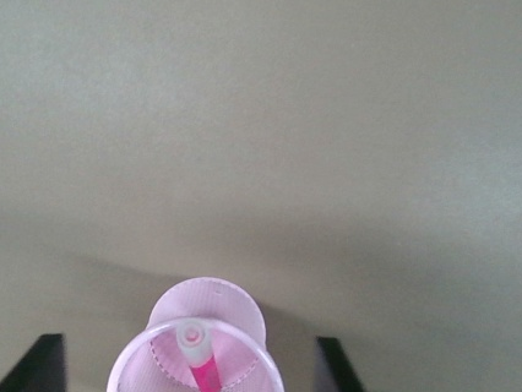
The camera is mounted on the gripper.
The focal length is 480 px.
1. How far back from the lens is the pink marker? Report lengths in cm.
21.3 centimeters
